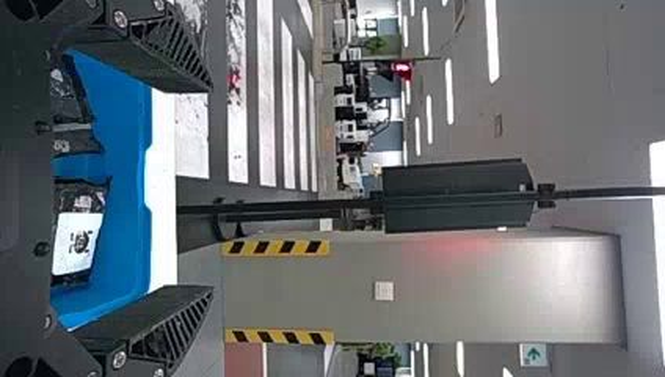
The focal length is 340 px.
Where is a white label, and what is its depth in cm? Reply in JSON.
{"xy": [79, 225], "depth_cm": 37.9}
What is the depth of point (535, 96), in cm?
324.1
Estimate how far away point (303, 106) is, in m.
5.673
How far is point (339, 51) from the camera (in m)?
7.749
